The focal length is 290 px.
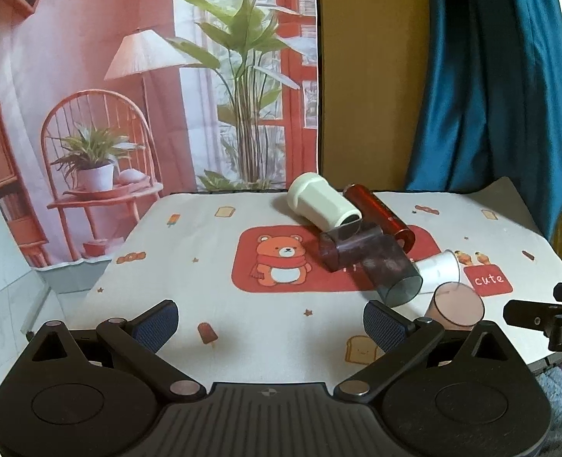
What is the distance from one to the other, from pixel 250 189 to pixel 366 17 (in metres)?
0.622

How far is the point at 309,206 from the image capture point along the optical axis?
532 mm

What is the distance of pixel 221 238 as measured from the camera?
21.31 inches

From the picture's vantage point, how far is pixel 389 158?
72.6 cm

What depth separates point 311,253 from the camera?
19.68 inches

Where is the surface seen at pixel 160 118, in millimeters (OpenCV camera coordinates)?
(-341, -316, 734)

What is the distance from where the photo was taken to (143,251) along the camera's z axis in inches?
20.13

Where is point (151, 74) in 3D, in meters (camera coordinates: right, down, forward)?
(-0.349, -0.424, 0.652)

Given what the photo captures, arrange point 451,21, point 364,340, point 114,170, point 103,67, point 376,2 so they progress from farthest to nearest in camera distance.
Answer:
point 114,170, point 103,67, point 376,2, point 451,21, point 364,340

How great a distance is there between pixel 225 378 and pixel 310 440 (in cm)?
30.4

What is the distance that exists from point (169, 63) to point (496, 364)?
2.769ft

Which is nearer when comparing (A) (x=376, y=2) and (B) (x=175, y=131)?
(A) (x=376, y=2)

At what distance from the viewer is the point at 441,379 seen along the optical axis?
0.187 ft

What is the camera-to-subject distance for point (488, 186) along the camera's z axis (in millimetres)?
657

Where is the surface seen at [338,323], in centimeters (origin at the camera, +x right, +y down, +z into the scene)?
(7.9, 12.8, 37.4)

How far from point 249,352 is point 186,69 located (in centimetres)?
70.9

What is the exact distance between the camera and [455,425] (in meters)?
0.041

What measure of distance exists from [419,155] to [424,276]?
15.27 inches

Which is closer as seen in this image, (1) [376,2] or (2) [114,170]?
(1) [376,2]

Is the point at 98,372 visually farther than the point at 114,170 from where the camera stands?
No

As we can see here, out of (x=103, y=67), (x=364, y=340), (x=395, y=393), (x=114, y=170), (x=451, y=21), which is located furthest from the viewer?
(x=114, y=170)

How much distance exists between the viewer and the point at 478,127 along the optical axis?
0.528 m

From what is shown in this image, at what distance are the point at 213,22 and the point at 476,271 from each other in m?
0.836
